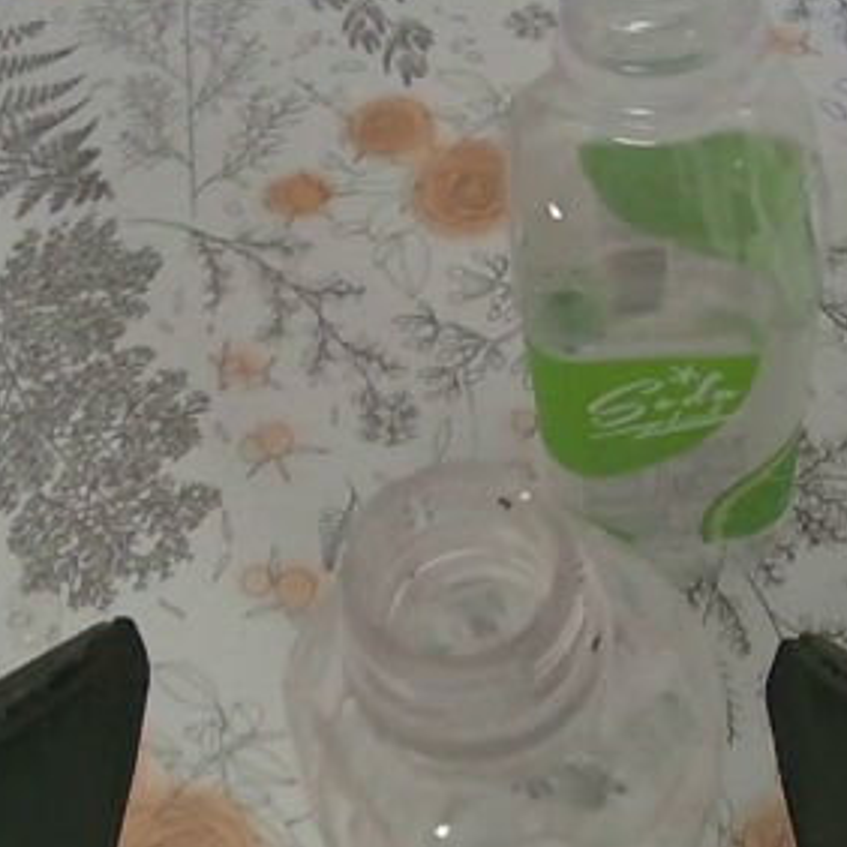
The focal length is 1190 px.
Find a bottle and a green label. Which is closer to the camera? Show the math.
Bottle: pixel (665, 172), depth ≈ 19.1 cm
Green label: pixel (614, 418), depth ≈ 22.7 cm
Compare the depths: 19.1 < 22.7
Closer to the camera: bottle
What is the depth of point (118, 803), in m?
0.141
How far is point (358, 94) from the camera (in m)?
0.398
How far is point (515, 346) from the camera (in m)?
0.336
